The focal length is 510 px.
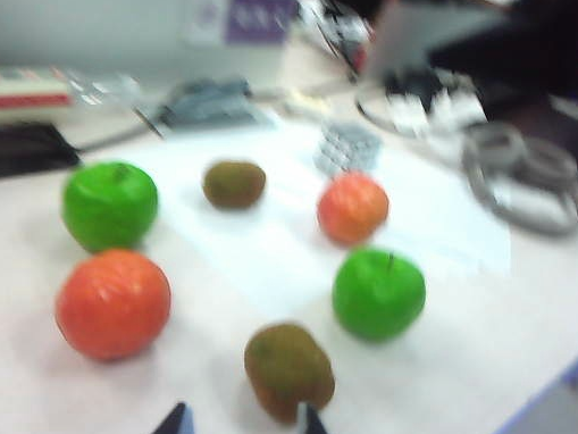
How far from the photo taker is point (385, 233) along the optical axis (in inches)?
23.44

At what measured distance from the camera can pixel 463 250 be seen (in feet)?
1.98

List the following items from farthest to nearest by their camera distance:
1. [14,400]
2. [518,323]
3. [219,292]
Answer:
1. [518,323]
2. [219,292]
3. [14,400]

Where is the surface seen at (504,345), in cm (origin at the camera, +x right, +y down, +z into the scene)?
(20.2, 12.1, 48.6)

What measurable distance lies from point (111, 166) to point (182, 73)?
1.083 feet

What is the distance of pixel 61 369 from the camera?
0.36m

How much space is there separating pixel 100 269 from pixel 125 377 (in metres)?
0.08

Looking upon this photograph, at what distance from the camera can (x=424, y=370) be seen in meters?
0.44

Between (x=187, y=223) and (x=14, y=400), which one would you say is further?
(x=187, y=223)

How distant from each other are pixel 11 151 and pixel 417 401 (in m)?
0.46

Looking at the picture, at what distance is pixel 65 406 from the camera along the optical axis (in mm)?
344

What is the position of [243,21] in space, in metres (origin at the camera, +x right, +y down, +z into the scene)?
(-0.066, -0.284, 0.743)

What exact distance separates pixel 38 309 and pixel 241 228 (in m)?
0.21

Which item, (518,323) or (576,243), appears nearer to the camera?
(518,323)

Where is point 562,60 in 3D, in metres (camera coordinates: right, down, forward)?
(0.154, -0.088, 0.288)

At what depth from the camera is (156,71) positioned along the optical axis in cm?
71.4

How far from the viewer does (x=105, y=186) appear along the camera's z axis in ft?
1.42

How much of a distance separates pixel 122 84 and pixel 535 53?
0.51 m

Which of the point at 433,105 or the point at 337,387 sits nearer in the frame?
the point at 337,387

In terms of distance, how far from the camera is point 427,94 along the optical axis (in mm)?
961

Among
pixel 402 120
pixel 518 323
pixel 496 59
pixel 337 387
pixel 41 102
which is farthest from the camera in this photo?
pixel 402 120

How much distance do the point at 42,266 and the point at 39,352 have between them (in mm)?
91

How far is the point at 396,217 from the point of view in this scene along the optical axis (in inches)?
24.80
